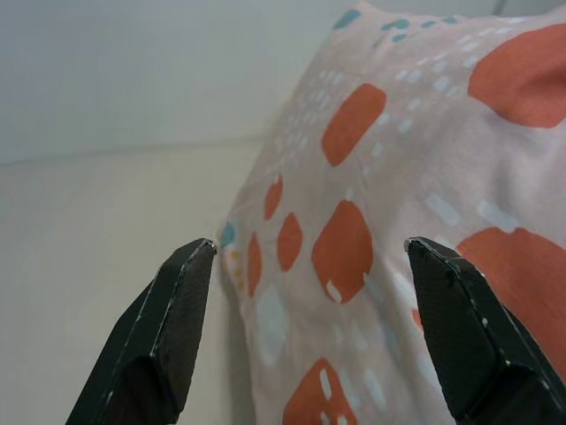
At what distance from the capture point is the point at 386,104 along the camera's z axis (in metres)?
0.233

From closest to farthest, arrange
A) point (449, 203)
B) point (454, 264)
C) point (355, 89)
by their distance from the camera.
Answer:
point (454, 264) → point (449, 203) → point (355, 89)

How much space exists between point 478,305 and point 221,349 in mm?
283

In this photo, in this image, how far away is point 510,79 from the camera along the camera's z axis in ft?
0.530

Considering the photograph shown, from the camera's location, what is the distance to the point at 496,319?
75mm

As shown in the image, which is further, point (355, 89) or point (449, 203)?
point (355, 89)

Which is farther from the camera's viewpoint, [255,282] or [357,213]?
[255,282]

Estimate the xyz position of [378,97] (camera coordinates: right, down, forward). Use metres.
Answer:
(0.063, -0.078, 0.246)

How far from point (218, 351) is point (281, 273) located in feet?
0.334

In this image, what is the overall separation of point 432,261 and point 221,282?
30.2cm

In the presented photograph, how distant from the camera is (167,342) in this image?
74 millimetres

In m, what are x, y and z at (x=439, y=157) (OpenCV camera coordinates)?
(0.073, -0.026, 0.171)

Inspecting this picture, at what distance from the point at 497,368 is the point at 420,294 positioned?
35mm

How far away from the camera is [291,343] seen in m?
0.244

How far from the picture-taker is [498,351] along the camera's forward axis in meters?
0.069

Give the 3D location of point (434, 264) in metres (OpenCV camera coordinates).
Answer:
(0.039, 0.014, 0.095)

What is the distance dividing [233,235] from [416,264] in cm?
31.1

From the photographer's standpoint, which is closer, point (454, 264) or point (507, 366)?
point (507, 366)

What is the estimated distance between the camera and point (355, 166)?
0.231 m

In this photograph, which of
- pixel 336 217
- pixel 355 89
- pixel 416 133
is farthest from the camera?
pixel 355 89

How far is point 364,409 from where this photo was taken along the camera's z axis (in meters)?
0.168

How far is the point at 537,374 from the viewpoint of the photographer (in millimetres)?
65

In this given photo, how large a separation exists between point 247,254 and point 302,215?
102 millimetres
